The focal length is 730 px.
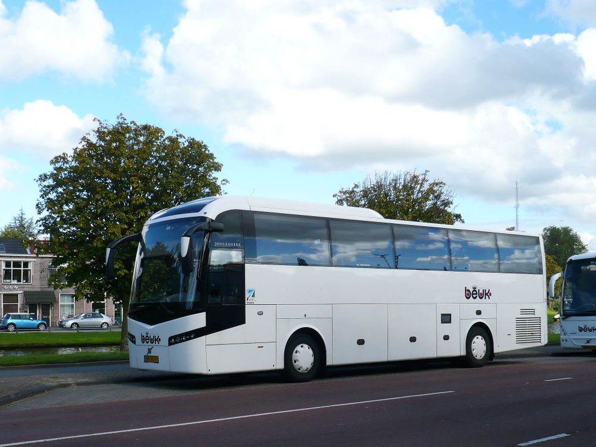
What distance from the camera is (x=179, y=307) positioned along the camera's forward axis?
1386 centimetres

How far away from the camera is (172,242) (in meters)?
14.4

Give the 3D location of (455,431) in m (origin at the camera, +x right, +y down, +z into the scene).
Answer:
(1.89, 2.49, 8.75)

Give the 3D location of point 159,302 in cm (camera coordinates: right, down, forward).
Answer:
(-269, 153, 1421)

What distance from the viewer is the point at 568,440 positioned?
821 cm

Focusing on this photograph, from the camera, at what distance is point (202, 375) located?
17614 mm

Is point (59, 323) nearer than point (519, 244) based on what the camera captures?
No

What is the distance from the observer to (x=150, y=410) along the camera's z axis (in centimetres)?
1099

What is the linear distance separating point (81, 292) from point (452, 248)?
16.8 metres

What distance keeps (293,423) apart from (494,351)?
1172 centimetres

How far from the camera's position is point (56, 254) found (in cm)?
2889

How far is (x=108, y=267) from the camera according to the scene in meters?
14.1

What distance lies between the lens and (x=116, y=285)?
29734mm

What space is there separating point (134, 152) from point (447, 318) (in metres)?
15.4

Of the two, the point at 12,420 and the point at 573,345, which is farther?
the point at 573,345

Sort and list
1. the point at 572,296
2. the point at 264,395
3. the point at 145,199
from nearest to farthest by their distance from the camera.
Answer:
the point at 264,395
the point at 572,296
the point at 145,199

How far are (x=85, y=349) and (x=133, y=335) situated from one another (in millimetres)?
20680

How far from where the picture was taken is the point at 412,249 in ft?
58.1

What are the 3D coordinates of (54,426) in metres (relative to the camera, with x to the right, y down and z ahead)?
(-3.16, 2.63, 9.50)

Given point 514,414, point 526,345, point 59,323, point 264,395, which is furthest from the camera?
point 59,323

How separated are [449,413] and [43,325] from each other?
60.4 metres

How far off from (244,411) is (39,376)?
6.89 meters

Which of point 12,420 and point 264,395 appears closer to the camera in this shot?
point 12,420
